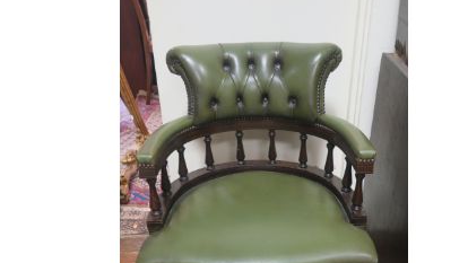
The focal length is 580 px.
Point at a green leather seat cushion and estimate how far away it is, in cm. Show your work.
Pixel: (256, 237)
Endpoints: (143, 246), (364, 233)
Size in the image = √((364 − 143)² + (246 − 233)²) = 221 px
True size ≈ 49.5 cm
Distance from the camera = focal length × true size / size in the image = 580 × 49.5 / 221 = 129.9 cm
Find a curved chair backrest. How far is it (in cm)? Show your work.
Pixel: (254, 106)
Endpoints: (148, 138), (352, 124)
Size in the image = √((352 − 148)² + (138 − 124)²) = 204 px
True size ≈ 52.2 cm
Distance from the camera = focal length × true size / size in the image = 580 × 52.2 / 204 = 148.4 cm
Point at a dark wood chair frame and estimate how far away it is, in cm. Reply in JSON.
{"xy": [254, 165], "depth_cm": 162.0}
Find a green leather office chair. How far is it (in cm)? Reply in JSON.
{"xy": [256, 196], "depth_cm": 144.9}
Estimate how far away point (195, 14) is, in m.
1.550
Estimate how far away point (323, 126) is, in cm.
149.5
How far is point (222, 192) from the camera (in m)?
1.476
